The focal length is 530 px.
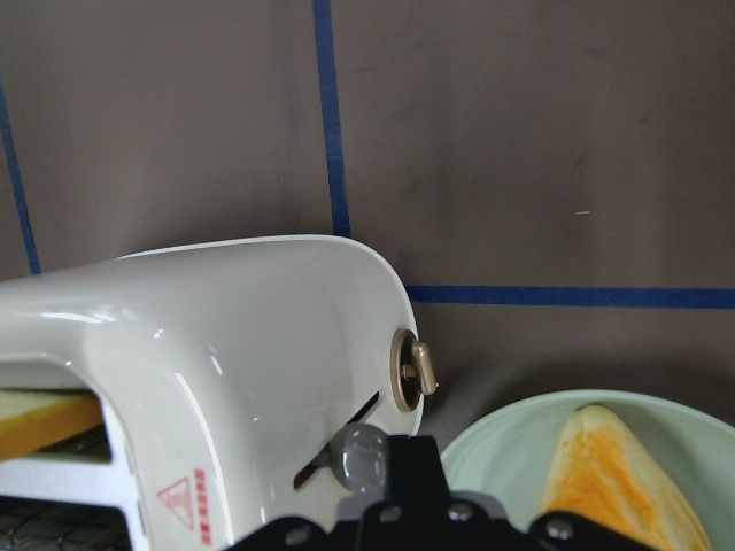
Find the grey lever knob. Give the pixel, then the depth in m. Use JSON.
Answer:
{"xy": [357, 458], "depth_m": 0.164}

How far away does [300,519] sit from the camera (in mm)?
108

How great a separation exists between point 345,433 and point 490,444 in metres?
0.144

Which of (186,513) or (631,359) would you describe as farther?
(631,359)

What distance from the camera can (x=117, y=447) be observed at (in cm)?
17.1

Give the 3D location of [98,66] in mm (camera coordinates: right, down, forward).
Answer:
(-167, -129, 327)

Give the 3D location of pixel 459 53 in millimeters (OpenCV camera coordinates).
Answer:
(43, -107, 257)

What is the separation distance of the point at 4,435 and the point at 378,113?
0.692ft

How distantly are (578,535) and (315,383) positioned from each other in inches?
3.73

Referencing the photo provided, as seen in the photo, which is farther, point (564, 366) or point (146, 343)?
point (564, 366)

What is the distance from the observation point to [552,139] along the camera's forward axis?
0.252 m

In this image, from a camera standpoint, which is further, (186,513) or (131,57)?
(131,57)

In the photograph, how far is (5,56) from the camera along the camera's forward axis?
13.77 inches

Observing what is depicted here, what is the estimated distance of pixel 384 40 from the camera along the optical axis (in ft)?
0.876

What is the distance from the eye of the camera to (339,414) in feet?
0.609

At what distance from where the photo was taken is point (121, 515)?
217 millimetres

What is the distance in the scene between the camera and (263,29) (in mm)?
286

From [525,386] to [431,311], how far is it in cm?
6.4
